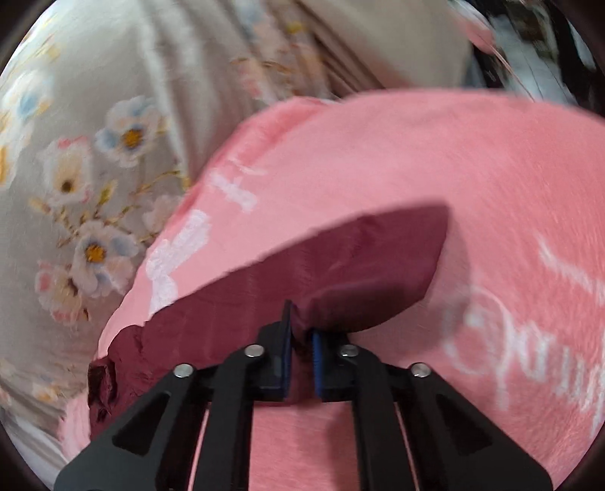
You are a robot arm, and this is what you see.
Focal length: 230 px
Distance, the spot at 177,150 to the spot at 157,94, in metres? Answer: ~0.153 m
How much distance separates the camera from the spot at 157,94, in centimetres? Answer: ~36.9 cm
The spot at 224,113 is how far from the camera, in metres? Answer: ~0.469 m
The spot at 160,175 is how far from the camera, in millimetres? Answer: ~469 mm
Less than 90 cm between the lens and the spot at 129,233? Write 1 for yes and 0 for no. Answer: 1
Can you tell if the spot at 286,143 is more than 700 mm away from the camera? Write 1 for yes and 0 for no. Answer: 0
